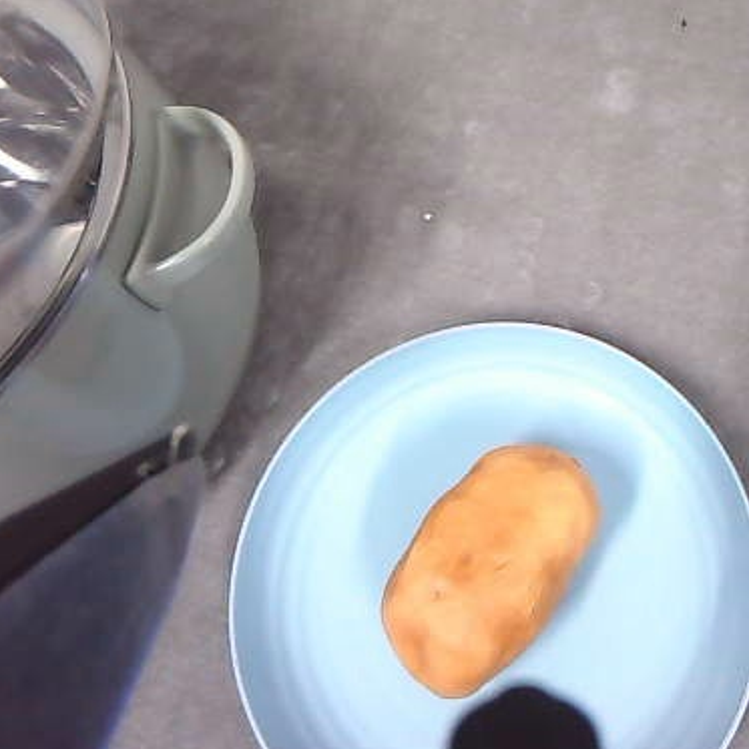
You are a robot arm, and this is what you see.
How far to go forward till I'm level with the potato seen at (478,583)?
13.3 centimeters more.

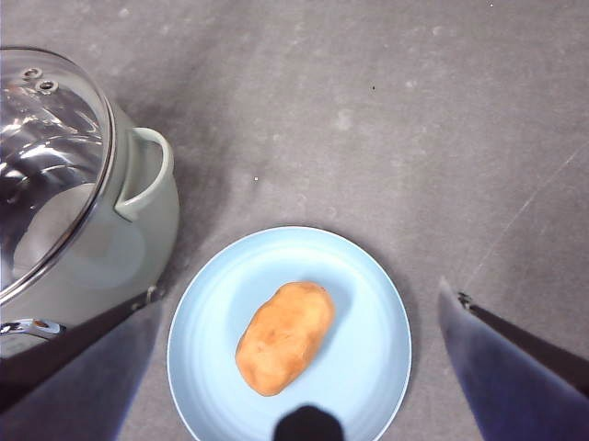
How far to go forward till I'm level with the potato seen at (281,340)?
14.0 centimeters more.

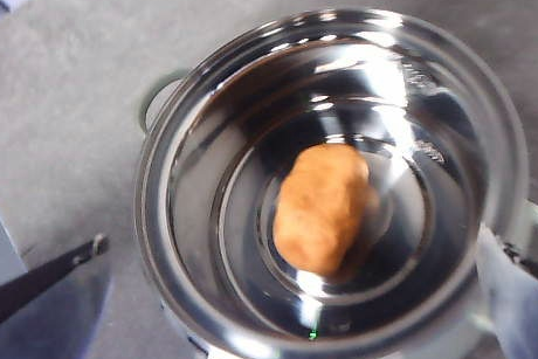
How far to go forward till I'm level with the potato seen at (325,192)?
19.6 centimeters more.

